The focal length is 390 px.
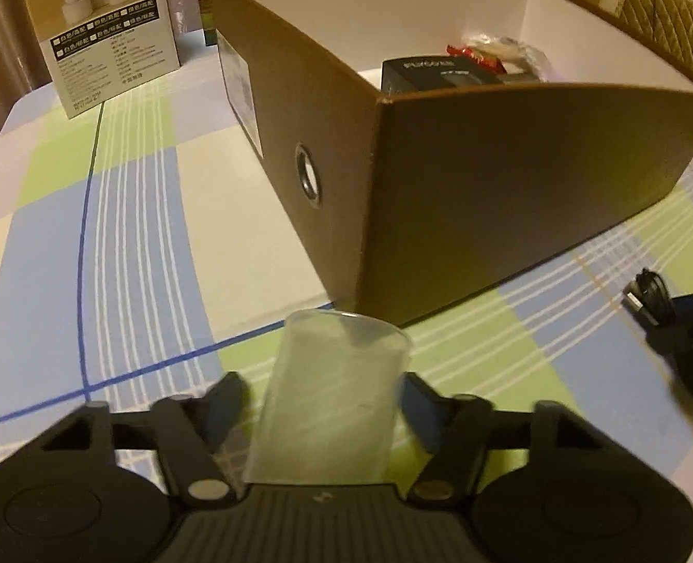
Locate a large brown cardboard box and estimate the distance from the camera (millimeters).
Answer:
(514, 175), 118 millimeters

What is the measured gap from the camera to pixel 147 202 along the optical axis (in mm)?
222

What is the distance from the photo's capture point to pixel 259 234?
0.687ft

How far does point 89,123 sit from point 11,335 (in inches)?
8.72

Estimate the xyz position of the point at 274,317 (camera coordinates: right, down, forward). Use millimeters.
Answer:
(-34, 17, 182)

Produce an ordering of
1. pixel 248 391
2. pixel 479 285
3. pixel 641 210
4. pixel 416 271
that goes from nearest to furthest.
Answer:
pixel 416 271 < pixel 248 391 < pixel 479 285 < pixel 641 210

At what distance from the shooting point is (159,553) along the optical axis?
1.61 inches

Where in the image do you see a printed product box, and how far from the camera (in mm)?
(110, 30), 252 mm

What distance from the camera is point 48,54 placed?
0.22 meters

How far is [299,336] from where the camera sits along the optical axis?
5.43 inches

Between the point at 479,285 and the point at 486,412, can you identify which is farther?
the point at 479,285

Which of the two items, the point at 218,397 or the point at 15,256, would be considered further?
the point at 15,256

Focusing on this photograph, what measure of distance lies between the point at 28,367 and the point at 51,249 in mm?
84

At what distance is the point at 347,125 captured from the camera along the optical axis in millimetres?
96

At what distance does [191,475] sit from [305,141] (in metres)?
0.11

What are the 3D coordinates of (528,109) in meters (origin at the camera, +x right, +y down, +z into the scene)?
(0.053, -0.049, 0.094)

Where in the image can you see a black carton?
(436, 69)

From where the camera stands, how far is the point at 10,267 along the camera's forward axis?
187 millimetres

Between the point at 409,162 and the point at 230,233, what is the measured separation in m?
0.14

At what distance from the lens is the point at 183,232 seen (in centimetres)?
20.8

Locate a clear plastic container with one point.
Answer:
(333, 397)
